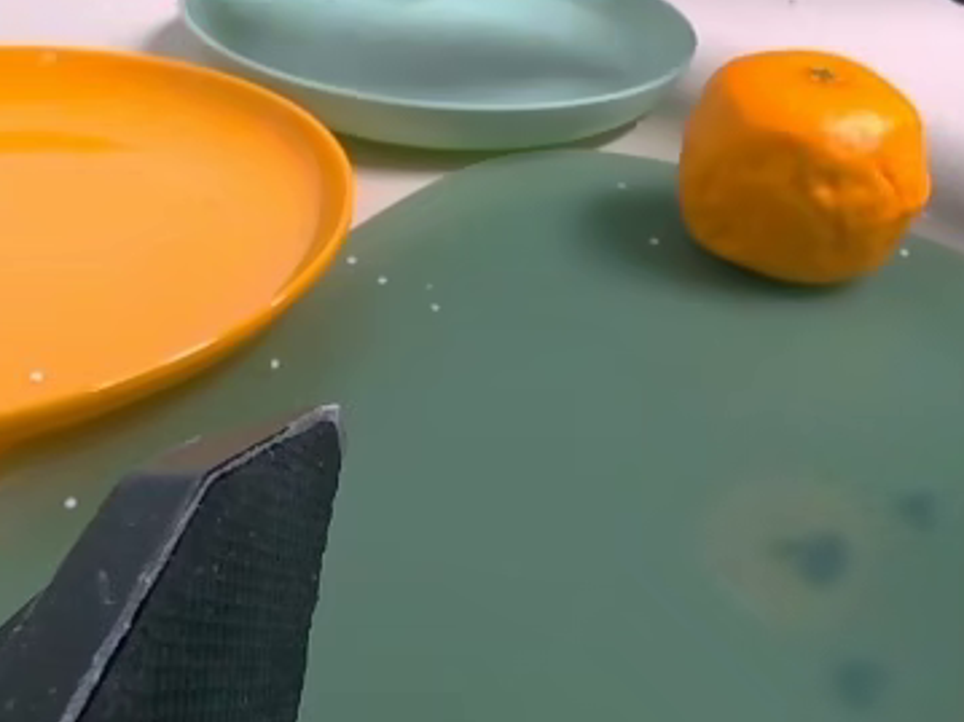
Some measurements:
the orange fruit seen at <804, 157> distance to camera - 28.4 centimeters
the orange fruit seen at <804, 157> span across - 7.0 centimeters
